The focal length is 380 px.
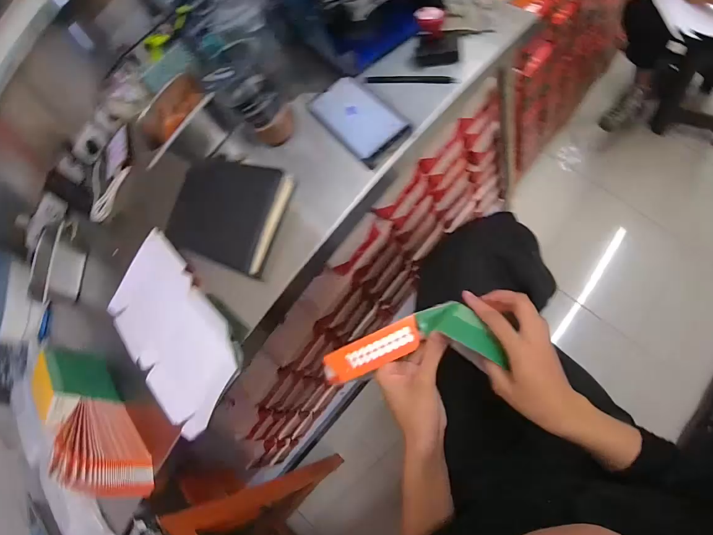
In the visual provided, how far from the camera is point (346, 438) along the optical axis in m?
1.199

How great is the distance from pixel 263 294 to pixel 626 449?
1.483 ft

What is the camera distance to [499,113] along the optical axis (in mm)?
719

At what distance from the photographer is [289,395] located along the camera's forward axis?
0.861 m

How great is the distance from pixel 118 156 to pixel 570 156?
1415mm

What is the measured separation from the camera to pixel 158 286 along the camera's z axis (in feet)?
1.736

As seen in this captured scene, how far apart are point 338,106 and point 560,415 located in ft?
1.544

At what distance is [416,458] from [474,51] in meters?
0.528

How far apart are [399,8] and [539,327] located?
0.477m

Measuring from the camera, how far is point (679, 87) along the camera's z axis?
2.954 ft

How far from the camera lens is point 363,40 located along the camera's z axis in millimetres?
475

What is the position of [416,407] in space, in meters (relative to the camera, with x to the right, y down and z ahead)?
(0.052, 0.137, 0.348)

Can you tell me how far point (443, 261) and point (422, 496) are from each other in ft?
1.124

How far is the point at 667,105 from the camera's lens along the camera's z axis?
3.125ft

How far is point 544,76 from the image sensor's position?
0.763 m

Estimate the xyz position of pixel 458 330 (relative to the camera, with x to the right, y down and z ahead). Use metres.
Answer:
(0.099, 0.063, 0.363)

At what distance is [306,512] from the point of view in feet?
3.900

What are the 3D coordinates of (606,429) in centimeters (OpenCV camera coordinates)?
(23.5, 17.1, 29.3)
